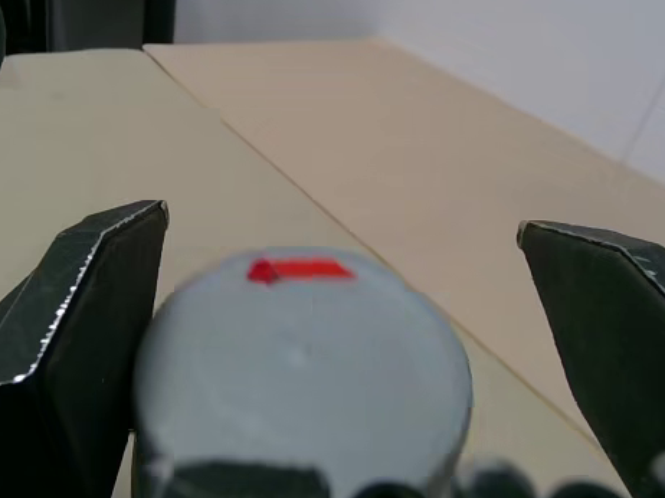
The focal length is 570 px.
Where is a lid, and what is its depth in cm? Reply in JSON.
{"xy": [301, 364], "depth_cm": 6.8}
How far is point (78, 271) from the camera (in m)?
0.066
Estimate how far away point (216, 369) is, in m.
0.066
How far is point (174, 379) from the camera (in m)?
0.066
